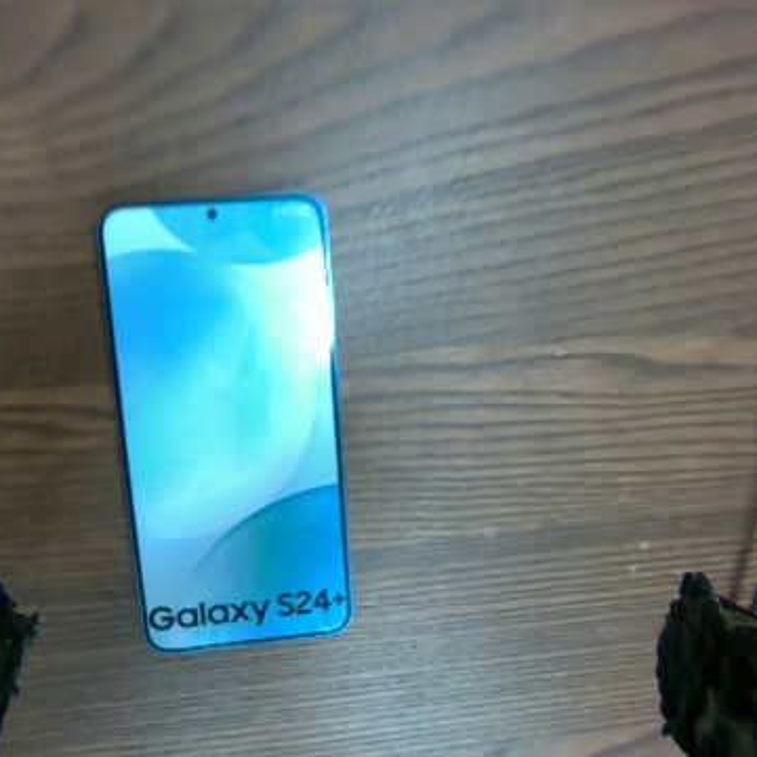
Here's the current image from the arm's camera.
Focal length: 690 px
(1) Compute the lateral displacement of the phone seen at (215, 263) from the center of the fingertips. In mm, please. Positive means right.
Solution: -44
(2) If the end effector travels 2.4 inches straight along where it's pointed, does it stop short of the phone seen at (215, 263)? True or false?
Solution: true
